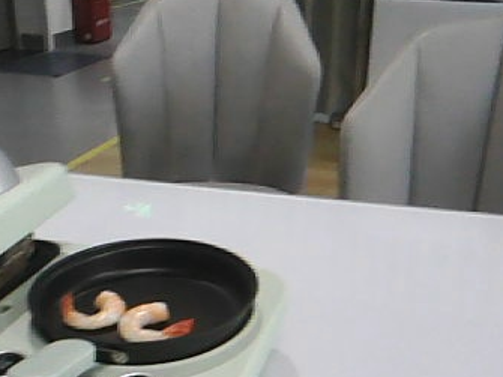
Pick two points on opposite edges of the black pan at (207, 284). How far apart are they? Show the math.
Actual size ≈ 15.8 cm
Opposite edges: (29, 301), (253, 301)
Size in the image = 253 − 29 = 224 px
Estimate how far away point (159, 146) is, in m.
1.810
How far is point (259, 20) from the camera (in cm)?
174.8
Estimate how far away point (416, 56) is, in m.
1.290
